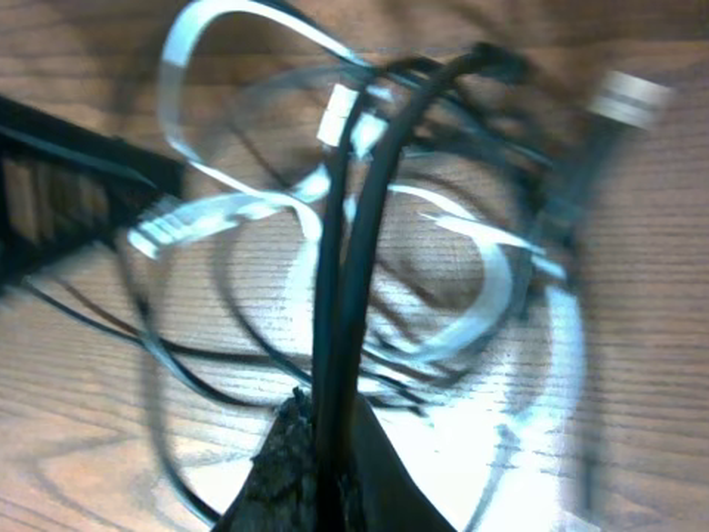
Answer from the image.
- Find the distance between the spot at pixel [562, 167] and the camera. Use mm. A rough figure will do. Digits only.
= 201
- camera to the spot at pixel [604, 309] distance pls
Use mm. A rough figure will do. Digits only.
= 208
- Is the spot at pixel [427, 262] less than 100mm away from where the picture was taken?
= no
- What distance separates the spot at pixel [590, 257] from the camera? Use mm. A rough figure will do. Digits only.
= 206
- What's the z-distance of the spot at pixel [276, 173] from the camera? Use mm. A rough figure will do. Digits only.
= 231
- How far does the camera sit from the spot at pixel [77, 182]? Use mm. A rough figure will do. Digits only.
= 140
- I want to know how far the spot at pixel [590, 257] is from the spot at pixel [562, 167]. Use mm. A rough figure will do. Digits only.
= 39
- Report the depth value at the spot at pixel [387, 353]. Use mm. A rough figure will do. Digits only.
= 236
